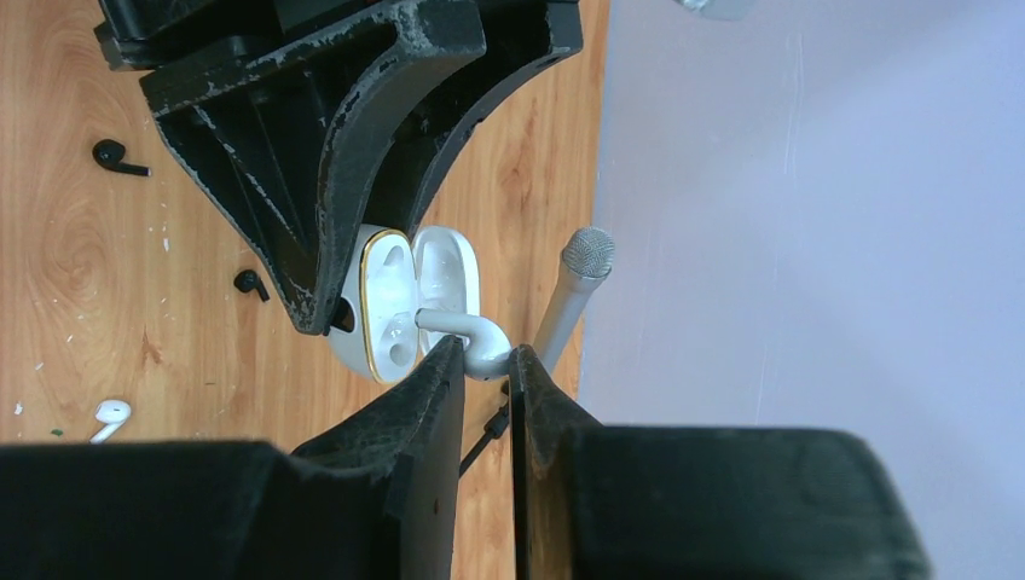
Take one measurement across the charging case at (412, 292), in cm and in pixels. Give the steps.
Physical size ≈ 5.4 cm
Edge pixels: (386, 383), (432, 226)
Size in pixels = √((432 - 386)² + (383 - 226)²) = 164 px
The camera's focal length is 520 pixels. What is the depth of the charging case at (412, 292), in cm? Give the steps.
Distance = focal length × physical size / size in pixels = 520 × 5.4 / 164 = 17.1 cm
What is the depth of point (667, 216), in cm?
62.9
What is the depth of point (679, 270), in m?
0.620
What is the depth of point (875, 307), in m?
0.485
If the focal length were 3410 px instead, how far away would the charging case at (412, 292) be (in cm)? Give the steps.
Distance = focal length × physical size / size in pixels = 3410 × 5.4 / 164 = 112.3 cm
